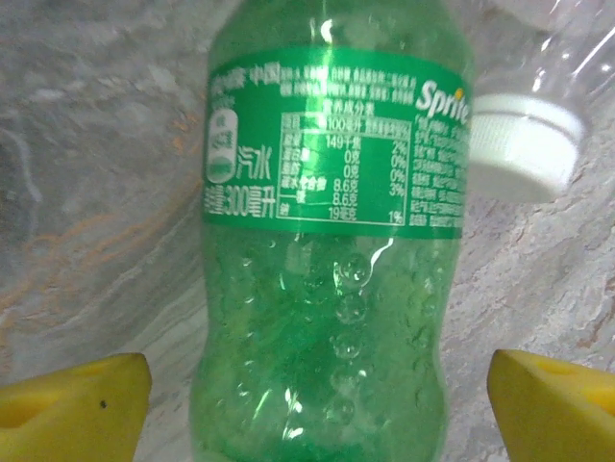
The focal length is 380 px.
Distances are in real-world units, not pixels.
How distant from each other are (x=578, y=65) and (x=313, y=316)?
15.1 centimetres

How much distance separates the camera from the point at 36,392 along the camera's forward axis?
7.1 cm

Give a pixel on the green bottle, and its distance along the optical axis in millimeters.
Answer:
(332,192), 63 millimeters

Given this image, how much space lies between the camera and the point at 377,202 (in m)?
0.064

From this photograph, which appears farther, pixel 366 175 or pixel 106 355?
pixel 106 355

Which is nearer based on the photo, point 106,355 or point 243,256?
point 243,256

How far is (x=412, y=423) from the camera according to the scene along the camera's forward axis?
0.242ft

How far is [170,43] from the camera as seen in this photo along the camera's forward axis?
11.1cm

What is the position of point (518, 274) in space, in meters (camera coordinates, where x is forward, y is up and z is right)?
(0.144, -0.017, 0.079)

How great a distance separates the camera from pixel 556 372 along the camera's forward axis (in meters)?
0.075

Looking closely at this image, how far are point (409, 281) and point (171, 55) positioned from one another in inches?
3.76

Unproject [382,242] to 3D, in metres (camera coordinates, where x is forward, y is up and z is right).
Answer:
(0.066, -0.002, 0.012)

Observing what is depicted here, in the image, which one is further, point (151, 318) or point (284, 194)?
point (151, 318)

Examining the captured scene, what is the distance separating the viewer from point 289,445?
68 millimetres

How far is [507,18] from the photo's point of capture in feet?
0.447

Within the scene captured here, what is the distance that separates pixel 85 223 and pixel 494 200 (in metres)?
0.138

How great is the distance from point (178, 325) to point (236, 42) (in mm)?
84

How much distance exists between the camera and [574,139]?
0.090 metres
